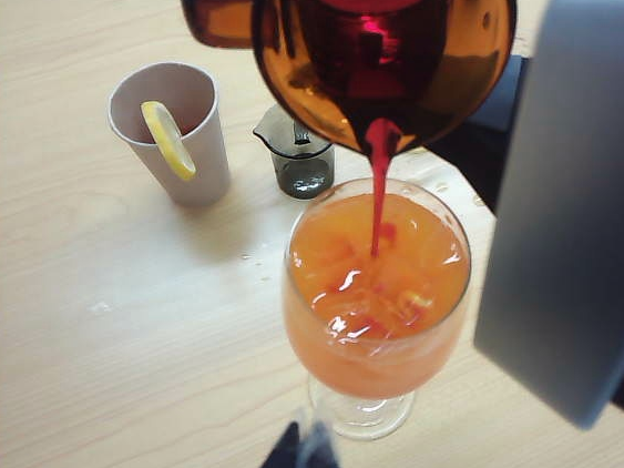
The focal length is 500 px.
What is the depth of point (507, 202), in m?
0.06
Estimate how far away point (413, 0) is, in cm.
12.7
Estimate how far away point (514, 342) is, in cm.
7.4
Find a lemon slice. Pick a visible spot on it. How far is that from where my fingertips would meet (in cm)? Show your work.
Where the fingertips would meet: pixel (303, 443), depth ≈ 9.5 cm
Lemon slice: pixel (167, 139), depth ≈ 30.2 cm
Ahead = object depth - fingertip depth = 30.2 - 9.5 = 20.7 cm
Right of the fingertips ≈ -10.1 cm
Down from the fingertips ≈ -9.9 cm
Total distance = √(ahead² + right² + down²) = √(20.7² + (-10.1)² + (-9.9)²) = 25.1 cm
